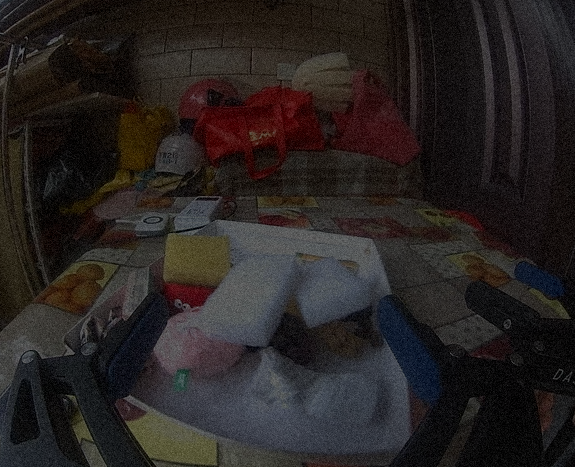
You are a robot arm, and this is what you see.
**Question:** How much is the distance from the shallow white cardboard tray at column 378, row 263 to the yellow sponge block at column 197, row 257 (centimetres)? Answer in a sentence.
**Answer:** The real-world distance between the shallow white cardboard tray at column 378, row 263 and the yellow sponge block at column 197, row 257 is approximately 21.7 cm.

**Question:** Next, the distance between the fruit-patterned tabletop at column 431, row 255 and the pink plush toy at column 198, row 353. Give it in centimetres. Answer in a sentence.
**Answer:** The segment joining the fruit-patterned tabletop at column 431, row 255 and the pink plush toy at column 198, row 353 has a length of 41.0 cm.

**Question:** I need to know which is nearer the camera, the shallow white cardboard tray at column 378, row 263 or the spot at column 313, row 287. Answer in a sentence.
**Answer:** Depth-wise, of the shallow white cardboard tray at column 378, row 263 and the spot at column 313, row 287, the nearer is the spot at column 313, row 287.

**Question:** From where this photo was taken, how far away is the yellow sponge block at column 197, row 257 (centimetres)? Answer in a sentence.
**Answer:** In this image, the depth of the yellow sponge block at column 197, row 257 is roughly 20.2 cm.

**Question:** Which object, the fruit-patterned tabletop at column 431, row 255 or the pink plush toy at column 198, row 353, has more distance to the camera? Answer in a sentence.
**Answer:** Checking the fruit-patterned tabletop at column 431, row 255 against the pink plush toy at column 198, row 353, the farther from the camera turns out to be the fruit-patterned tabletop.

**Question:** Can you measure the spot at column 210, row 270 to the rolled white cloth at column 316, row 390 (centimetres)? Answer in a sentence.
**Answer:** The spot at column 210, row 270 and the rolled white cloth at column 316, row 390 are 12.7 cm apart.

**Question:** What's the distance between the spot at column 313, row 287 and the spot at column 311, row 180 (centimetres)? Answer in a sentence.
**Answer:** Going straight from the spot at column 313, row 287 to the spot at column 311, row 180 covers 65.7 cm.

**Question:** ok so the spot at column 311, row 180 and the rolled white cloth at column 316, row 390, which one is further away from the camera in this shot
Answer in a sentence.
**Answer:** Comparing the spot at column 311, row 180 with the rolled white cloth at column 316, row 390, the object at greater depth is the spot at column 311, row 180.

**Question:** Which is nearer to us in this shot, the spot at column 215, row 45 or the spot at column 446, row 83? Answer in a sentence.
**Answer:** Between the spot at column 215, row 45 and the spot at column 446, row 83, the one that comes first in depth is the spot at column 446, row 83.

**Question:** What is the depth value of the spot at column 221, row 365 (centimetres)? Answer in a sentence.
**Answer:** Looking through the camera, the spot at column 221, row 365 is about 16.3 cm away.

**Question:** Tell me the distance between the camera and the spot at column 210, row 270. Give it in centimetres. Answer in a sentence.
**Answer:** As far as I can tell, the spot at column 210, row 270 is 20.3 cm from the camera.

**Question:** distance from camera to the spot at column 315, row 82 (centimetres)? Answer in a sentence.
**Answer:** The distance between the camera and the spot at column 315, row 82 comes out to 77.1 cm.

